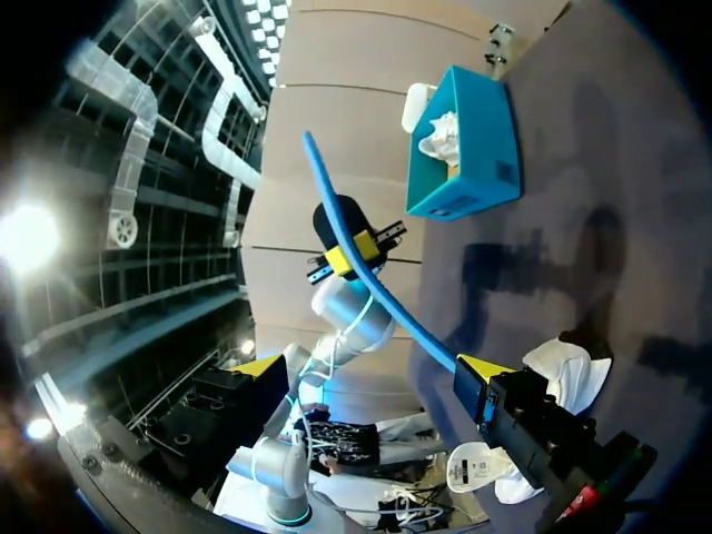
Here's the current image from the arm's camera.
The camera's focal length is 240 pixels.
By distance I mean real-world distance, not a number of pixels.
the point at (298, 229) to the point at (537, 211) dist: 1.570 metres
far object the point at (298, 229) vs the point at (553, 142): the point at (298, 229)
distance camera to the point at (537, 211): 0.321 metres
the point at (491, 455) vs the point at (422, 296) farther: the point at (422, 296)
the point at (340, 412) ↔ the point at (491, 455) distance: 2.032 metres
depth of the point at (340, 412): 1.889 metres
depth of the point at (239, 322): 6.168 metres
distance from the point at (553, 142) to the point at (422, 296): 0.731 metres
